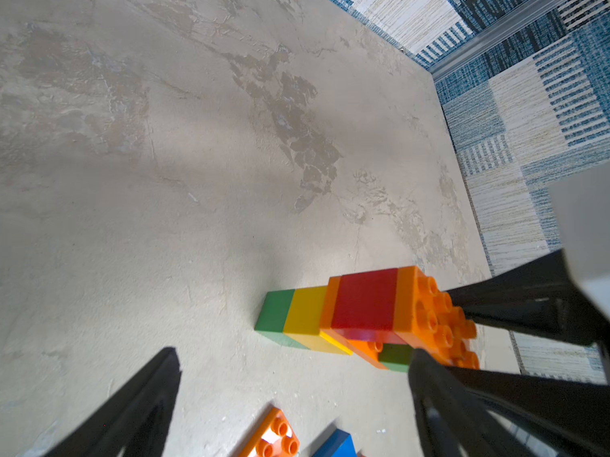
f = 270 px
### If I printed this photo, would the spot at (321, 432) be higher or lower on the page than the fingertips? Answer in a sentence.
The spot at (321, 432) is lower in the photo.

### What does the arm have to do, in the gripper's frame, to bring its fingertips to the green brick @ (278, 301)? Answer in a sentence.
Shift 14 mm left, 68 mm down and 97 mm forward.

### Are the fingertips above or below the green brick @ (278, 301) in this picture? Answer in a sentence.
The fingertips appear below the green brick @ (278, 301) in the picture.

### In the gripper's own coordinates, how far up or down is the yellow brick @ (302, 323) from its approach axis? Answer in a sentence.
Move 56 mm down.

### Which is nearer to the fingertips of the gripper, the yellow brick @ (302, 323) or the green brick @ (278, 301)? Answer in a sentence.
The yellow brick is nearer.

